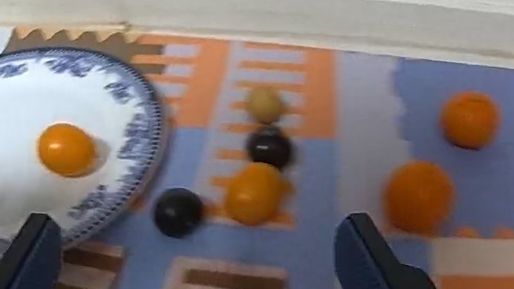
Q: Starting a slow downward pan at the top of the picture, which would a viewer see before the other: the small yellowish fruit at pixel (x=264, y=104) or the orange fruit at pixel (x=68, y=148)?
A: The small yellowish fruit
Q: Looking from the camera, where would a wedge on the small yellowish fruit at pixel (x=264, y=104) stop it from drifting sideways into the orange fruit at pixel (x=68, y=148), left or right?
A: Left
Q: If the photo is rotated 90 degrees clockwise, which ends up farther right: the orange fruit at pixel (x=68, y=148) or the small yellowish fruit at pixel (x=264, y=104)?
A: The small yellowish fruit
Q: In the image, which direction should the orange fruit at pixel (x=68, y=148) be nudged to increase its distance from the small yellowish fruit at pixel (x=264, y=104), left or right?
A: Left
